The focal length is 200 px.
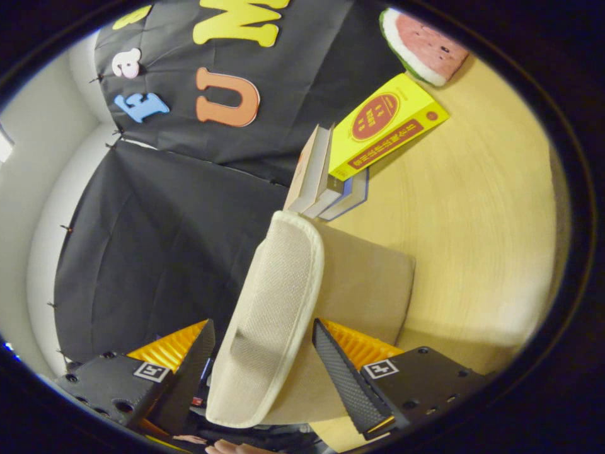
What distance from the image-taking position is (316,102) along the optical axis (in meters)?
0.589

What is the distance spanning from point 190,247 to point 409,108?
1148mm

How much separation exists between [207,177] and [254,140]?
40.1cm

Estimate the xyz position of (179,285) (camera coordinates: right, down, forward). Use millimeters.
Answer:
(-666, 375, 931)

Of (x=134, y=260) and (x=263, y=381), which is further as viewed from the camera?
(x=134, y=260)

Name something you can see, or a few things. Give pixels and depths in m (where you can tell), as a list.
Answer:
- black booth cloth [156, 252]: 0.949 m
- yellow book [383, 127]: 0.280 m
- beige slipper-type shoe [270, 315]: 0.119 m
- counter [478, 208]

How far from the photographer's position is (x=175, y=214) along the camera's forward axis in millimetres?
1010

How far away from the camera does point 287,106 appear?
63.5cm

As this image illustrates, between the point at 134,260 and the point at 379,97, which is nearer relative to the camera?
the point at 379,97

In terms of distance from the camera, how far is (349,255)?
165mm

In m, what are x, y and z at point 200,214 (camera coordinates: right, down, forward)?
(-0.554, -0.085, 1.016)

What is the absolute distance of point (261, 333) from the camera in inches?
4.49

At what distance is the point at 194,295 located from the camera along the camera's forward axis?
936 mm

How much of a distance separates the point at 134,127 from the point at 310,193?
4.692ft

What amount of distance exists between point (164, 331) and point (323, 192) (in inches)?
47.40

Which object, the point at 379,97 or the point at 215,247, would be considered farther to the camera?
the point at 215,247

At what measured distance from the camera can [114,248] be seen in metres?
0.872

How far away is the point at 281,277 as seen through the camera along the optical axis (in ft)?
0.418
